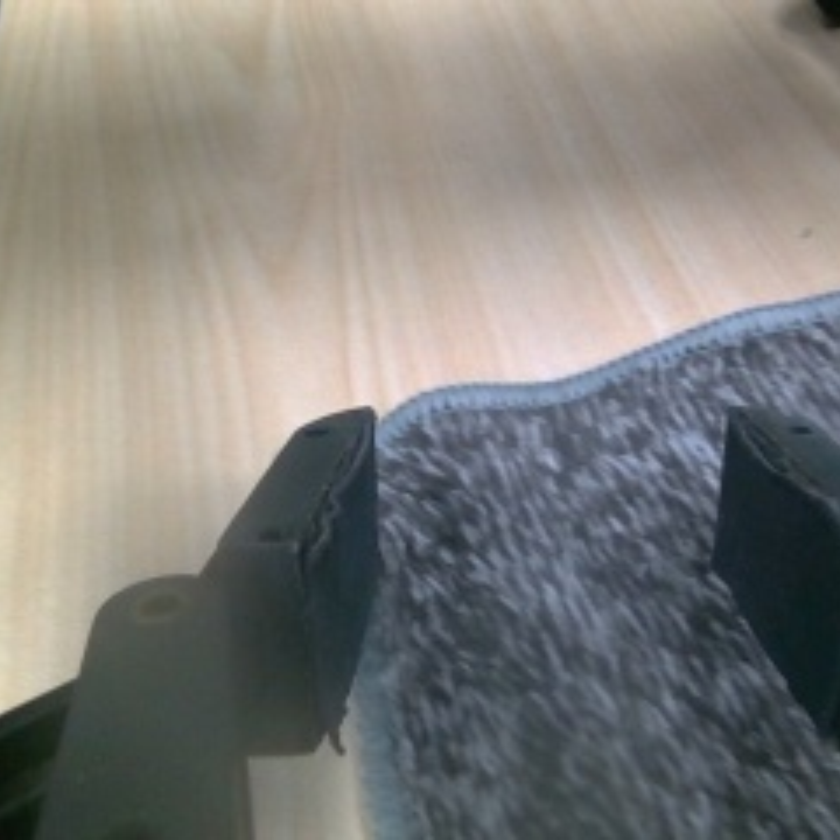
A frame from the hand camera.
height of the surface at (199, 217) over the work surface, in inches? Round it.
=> 0
